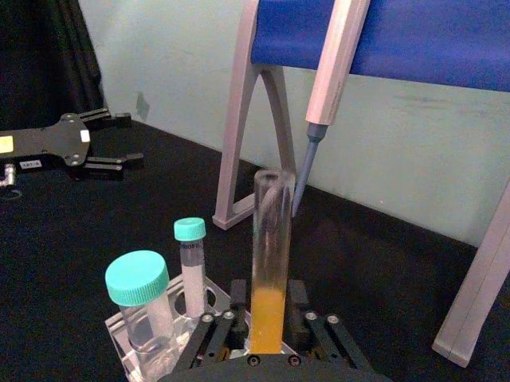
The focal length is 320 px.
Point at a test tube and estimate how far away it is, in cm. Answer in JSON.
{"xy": [190, 228], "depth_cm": 21.3}
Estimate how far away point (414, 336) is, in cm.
27.4
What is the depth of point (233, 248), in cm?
37.9
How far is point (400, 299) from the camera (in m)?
0.31
